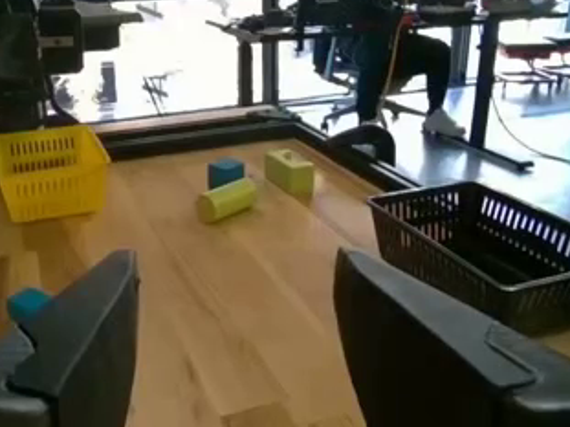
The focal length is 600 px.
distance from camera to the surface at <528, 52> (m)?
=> ~4.129 m
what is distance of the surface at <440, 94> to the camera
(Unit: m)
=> ~3.507 m
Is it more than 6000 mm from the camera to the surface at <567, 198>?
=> No
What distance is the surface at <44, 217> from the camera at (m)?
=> ~0.572 m
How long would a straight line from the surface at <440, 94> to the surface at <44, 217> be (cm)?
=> ~320.9 cm
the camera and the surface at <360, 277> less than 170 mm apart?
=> Yes
